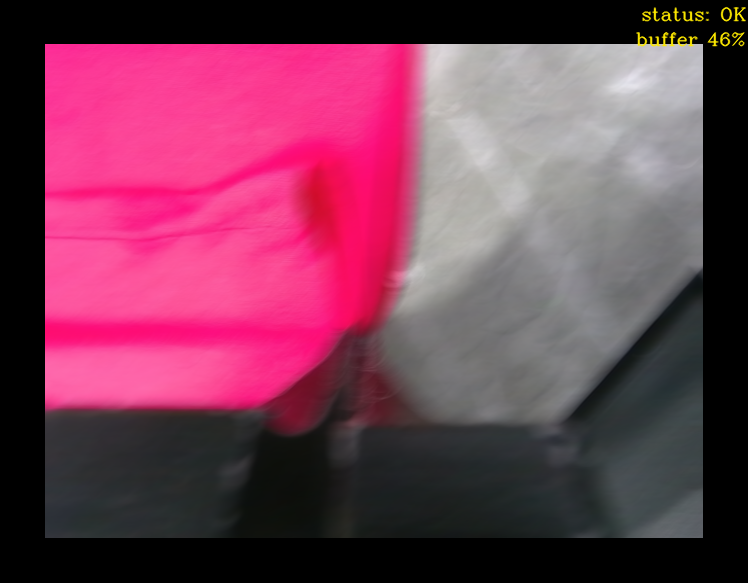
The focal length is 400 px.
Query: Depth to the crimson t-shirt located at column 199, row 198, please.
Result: About 16.2 centimetres.
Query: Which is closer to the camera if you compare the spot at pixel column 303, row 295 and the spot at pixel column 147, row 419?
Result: The spot at pixel column 147, row 419.
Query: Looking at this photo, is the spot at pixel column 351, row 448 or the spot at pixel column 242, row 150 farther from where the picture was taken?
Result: The spot at pixel column 242, row 150.
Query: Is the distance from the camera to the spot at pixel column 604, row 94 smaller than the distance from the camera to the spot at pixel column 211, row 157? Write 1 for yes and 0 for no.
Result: 1
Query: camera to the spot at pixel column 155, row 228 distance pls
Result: About 16.9 centimetres.
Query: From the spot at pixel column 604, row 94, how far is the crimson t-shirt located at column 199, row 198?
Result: About 14.8 centimetres.
